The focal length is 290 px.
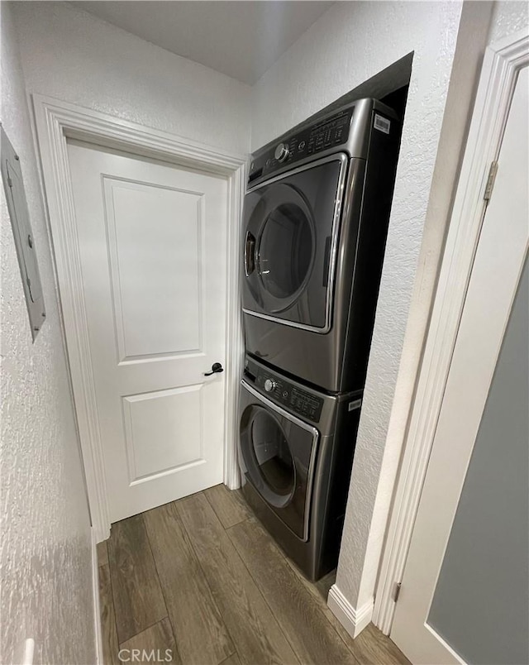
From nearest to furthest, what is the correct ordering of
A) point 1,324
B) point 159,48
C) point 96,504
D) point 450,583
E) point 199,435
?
point 1,324 < point 450,583 < point 159,48 < point 96,504 < point 199,435

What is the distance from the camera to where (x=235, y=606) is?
4.07 feet

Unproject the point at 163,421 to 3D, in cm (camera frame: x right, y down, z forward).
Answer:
(-59, 52, 166)

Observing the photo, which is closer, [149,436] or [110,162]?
[110,162]

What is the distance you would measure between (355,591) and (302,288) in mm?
1213

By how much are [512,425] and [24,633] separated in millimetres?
1081

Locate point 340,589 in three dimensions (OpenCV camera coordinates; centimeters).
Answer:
(32, 107, 119)

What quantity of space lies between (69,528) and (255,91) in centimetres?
195

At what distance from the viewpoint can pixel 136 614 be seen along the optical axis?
1.20m

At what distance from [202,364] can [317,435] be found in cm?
85

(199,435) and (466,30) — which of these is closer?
(466,30)

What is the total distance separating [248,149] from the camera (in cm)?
153

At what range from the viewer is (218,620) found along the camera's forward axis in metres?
1.19

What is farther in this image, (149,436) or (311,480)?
(149,436)

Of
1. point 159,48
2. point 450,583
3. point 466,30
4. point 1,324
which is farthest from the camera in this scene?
point 159,48

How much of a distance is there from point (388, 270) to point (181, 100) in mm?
1242

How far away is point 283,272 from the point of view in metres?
1.23

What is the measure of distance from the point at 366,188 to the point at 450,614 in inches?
57.3

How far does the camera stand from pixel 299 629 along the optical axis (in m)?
1.17

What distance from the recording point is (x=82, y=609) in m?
0.84

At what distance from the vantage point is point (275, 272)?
1.28m

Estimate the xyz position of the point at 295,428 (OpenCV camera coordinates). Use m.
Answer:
(0.13, 0.40, 1.21)

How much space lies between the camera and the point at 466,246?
0.82 m
